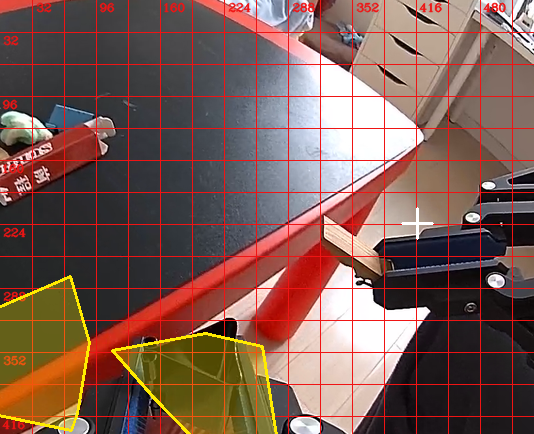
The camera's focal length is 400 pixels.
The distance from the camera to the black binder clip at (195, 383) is 9.7 cm.
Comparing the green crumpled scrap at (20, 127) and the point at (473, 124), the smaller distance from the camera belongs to the green crumpled scrap at (20, 127).
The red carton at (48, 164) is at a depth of 21.7 cm.
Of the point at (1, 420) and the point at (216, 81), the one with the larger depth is the point at (216, 81).
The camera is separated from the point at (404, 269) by 16.1 cm.
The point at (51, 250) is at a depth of 19.0 cm.
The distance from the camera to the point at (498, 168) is 178.6 cm.
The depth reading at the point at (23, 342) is 15.2 cm.
